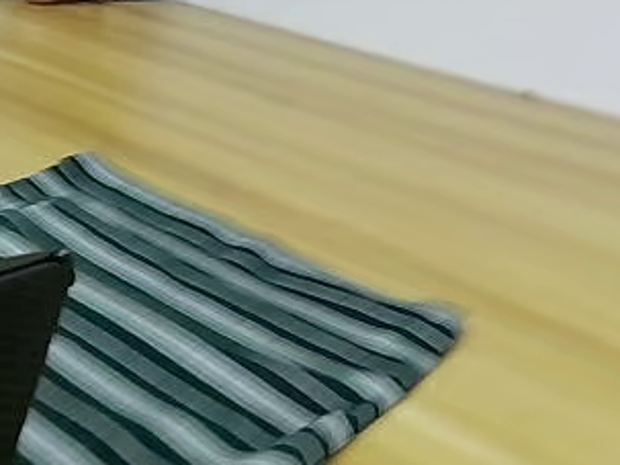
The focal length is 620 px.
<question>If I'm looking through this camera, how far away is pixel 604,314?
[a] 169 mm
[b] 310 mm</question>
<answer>b</answer>
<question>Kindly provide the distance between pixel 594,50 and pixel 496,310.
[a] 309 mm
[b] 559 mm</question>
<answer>b</answer>
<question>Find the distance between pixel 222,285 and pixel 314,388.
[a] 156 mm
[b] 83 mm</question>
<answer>b</answer>
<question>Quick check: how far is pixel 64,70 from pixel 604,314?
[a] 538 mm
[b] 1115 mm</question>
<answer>a</answer>
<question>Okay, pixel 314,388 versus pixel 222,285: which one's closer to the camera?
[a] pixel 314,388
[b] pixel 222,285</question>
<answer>a</answer>
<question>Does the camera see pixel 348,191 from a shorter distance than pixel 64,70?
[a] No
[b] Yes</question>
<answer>b</answer>
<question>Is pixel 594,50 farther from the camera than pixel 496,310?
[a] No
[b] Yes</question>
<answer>b</answer>
